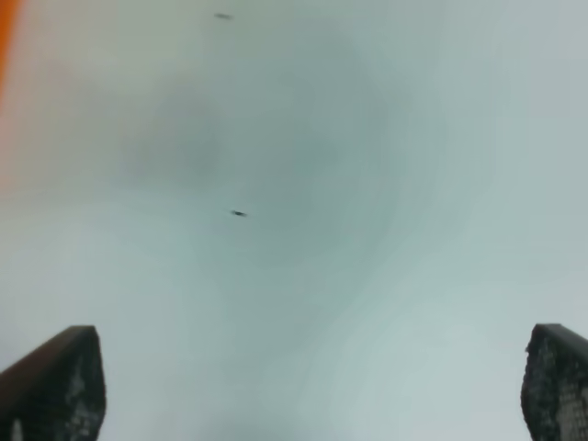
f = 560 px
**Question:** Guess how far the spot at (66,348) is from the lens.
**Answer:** About 10.8cm from the camera.

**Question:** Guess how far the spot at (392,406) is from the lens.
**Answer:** About 37.1cm from the camera.

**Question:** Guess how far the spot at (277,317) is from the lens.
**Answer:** About 36.4cm from the camera.

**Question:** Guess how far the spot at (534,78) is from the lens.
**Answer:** About 37.2cm from the camera.

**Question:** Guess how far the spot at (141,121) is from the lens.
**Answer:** About 35.3cm from the camera.

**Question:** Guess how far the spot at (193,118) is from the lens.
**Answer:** About 35.6cm from the camera.

